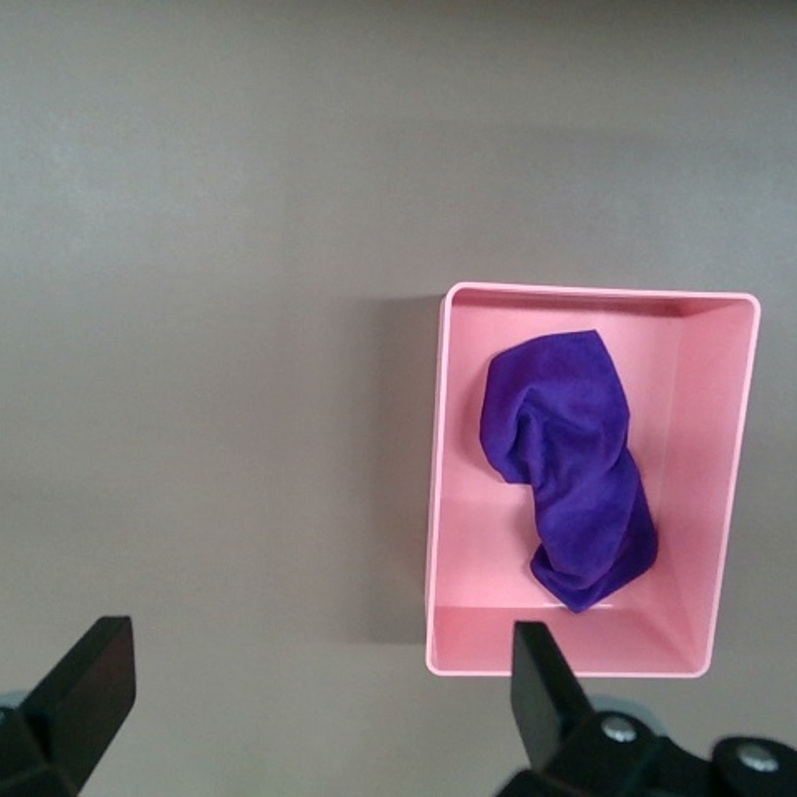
approach-axis distance from the gripper tips to the pink bin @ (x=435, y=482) (meters): 0.347
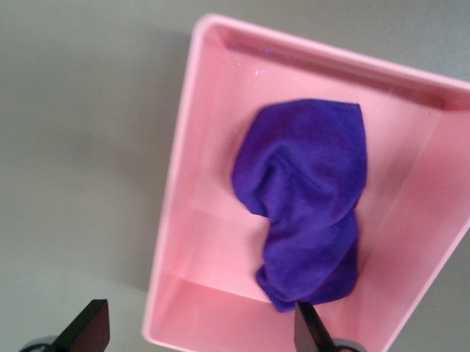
approach-axis distance from the gripper tips to the cloth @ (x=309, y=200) (meters): 0.173
